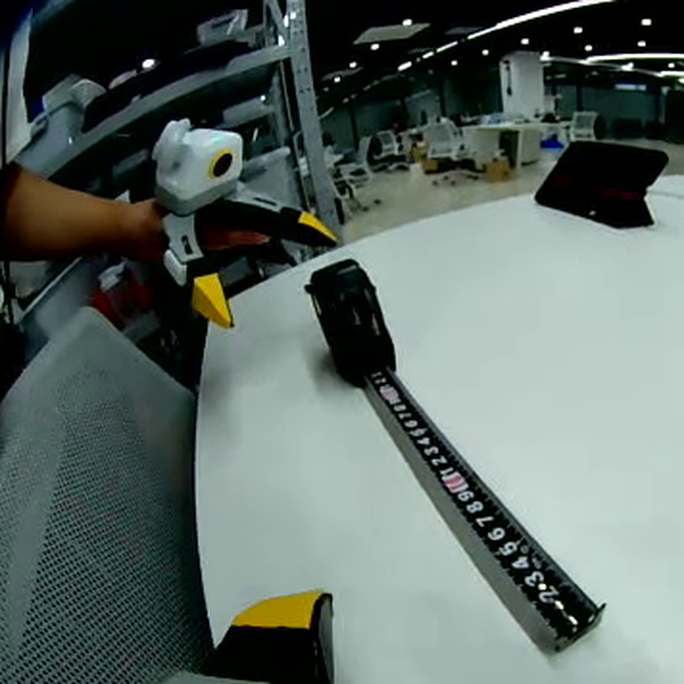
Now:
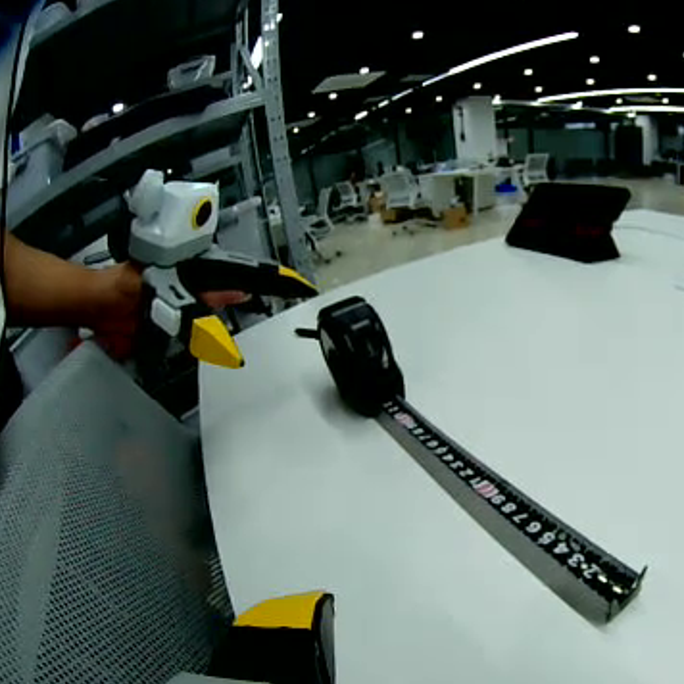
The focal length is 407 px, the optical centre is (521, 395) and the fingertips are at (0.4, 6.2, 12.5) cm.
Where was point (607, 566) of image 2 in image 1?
[567, 592]
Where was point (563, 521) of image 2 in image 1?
[528, 532]
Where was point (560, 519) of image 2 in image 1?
[525, 529]
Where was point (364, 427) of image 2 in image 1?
[351, 397]
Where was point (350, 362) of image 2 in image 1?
[340, 328]
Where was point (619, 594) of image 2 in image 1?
[574, 626]
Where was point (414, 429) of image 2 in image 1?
[396, 405]
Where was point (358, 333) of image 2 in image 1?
[345, 300]
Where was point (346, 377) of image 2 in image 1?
[337, 343]
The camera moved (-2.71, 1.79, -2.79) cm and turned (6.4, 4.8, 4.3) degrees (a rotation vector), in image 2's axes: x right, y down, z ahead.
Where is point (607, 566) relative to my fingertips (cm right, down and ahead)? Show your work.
Match in image 1: (567, 592)
Lens distortion: significant, but it mostly cancels in the depth
With the camera's turn undone = (567, 592) rotated by (-6.4, -4.8, -4.3) degrees = (552, 647)
Parallax in y = 647 - 566 = 81 px
Pixels from centre = 647 - 395 = 252 px
Depth = (focal length · move down - pixels from centre · move ahead) / parallax = (407 · 1.79 - 252 · (-2.79)) / 81 = (728.53 - (-703.08)) / 81 = 1431.61 / 81 = 17.7 cm
Right of the camera ≈ 4.1 cm
Down from the camera ≈ 8.1 cm
Offset = (right, down, depth) - fingertips = (4.1, 8.1, 17.7) - (0.4, 6.2, 12.5) = (3.7, 1.9, 5.2) cm
Is that point where the fingertips would close? no
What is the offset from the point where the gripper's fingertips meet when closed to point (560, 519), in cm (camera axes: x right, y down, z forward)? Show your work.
Match in image 1: (525, 529)
Lens distortion: small
With the camera's turn undone = (525, 529) rotated by (-6.4, -4.8, -4.3) degrees = (503, 582)
Parallax in y = 582 - 519 = 63 px
Pixels from centre = 582 - 395 = 187 px
Depth = (focal length · move down - pixels from centre · move ahead) / parallax = (407 · 1.79 - 187 · (-2.79)) / 63 = (728.53 - (-521.73)) / 63 = 1250.26 / 63 = 19.8 cm
Right of the camera ≈ 2.0 cm
Down from the camera ≈ 6.3 cm
Offset = (right, down, depth) - fingertips = (2.0, 6.3, 19.8) - (0.4, 6.2, 12.5) = (1.6, 0.1, 7.3) cm
Is that point where the fingertips would close? no
